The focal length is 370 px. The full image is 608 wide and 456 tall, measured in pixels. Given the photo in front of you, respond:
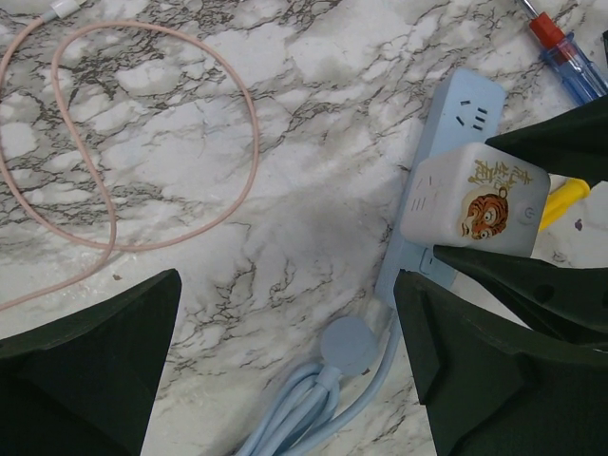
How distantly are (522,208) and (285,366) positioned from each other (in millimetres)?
181

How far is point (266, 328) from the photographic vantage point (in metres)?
0.260

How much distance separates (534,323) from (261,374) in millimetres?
173

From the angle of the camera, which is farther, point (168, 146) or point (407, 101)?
point (407, 101)

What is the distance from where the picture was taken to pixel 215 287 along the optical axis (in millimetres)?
254

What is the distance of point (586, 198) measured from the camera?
309mm

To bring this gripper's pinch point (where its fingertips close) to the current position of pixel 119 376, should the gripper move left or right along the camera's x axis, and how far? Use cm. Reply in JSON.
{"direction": "left", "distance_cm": 4.5}

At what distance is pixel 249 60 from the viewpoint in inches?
10.13

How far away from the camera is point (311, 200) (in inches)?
10.46

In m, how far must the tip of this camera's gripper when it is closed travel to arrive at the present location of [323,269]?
0.120

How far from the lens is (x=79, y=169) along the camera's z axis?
0.238 metres

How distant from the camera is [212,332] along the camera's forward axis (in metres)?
0.254

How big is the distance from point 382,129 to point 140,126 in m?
0.169

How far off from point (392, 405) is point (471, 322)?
21.6 centimetres

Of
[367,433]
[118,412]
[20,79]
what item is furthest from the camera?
[367,433]

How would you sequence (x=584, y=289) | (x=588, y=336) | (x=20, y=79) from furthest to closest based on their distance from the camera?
(x=20, y=79), (x=588, y=336), (x=584, y=289)

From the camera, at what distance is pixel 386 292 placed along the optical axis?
260 mm

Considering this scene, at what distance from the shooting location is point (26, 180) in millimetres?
232

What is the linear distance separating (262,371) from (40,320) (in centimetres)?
14.7

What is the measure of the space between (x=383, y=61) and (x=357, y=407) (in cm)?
24.6

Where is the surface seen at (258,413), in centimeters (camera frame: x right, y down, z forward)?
(-3.4, 12.7, 26.0)

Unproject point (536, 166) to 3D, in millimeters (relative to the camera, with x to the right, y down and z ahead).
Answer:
(125, -36, 201)

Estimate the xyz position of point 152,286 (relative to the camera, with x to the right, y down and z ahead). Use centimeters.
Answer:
(-5.2, 1.8, 12.5)

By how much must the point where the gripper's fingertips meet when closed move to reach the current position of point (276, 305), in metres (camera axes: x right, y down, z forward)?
(-0.014, 0.032, 0.112)

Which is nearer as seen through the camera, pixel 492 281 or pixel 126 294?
pixel 126 294

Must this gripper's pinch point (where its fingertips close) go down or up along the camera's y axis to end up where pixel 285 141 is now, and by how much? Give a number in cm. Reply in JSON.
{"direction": "up", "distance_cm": 8.3}

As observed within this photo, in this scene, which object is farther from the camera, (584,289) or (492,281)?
(492,281)
